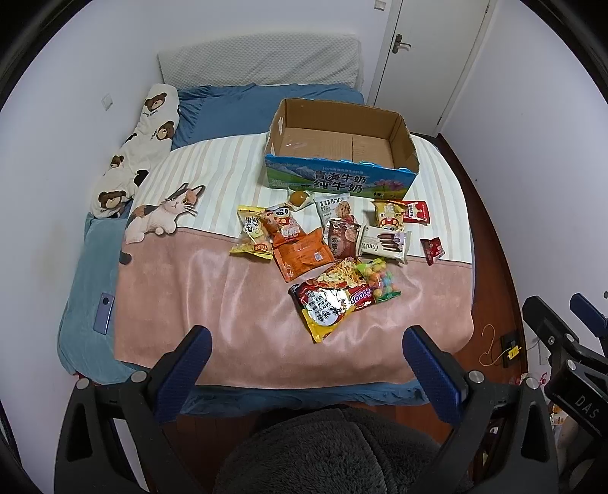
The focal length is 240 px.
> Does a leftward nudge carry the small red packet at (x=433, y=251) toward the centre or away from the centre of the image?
Toward the centre.
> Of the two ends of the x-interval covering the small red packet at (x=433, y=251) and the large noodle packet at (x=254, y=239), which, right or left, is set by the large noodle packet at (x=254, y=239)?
Left.
